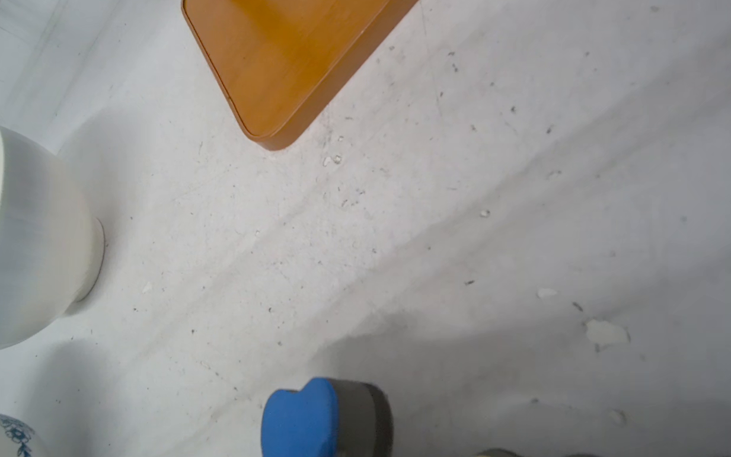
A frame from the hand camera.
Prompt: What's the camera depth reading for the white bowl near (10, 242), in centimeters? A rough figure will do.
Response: 17 centimetres from the camera.

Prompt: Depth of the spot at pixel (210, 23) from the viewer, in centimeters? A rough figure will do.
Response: That's 22 centimetres.

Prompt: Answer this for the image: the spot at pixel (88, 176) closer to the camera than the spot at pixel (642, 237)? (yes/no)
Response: no

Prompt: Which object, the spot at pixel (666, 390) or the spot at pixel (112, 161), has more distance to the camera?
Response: The spot at pixel (112, 161) sits farther back.

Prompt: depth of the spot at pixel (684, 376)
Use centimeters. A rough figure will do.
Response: I'd say 10 centimetres.

